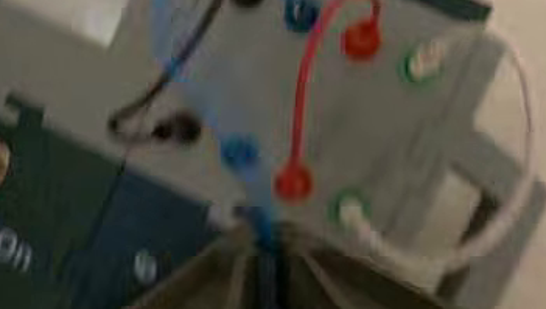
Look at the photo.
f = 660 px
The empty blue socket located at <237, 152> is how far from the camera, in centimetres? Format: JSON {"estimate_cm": 24.7}
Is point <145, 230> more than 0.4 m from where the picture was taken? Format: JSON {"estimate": false}
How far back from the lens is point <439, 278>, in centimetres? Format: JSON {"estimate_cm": 26.5}
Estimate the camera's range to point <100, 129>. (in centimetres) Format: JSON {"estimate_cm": 25.2}
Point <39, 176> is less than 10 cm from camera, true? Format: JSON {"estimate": false}
